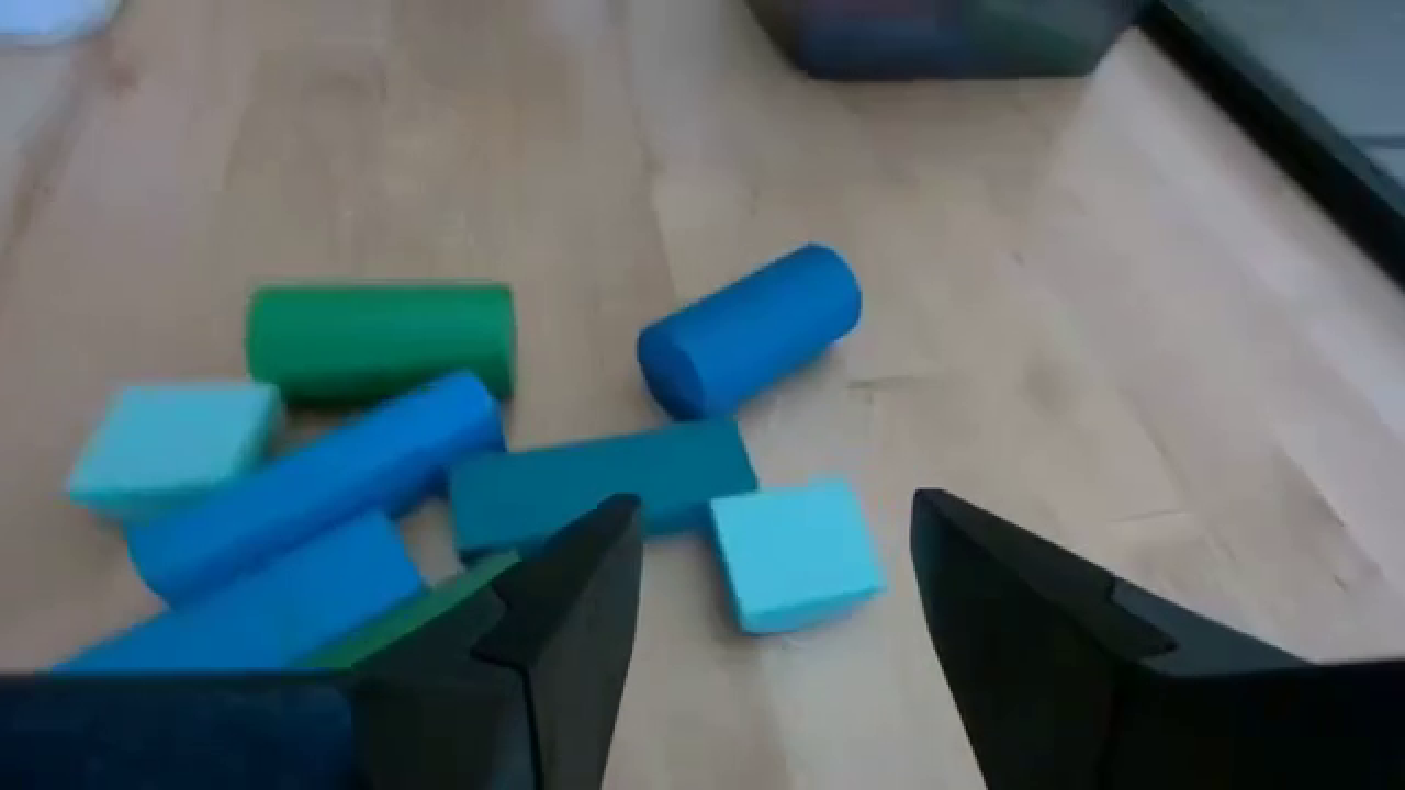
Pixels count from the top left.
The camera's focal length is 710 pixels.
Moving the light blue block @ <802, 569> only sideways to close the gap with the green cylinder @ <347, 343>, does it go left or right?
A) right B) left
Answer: B
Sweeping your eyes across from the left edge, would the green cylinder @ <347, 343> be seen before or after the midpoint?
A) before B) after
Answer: A
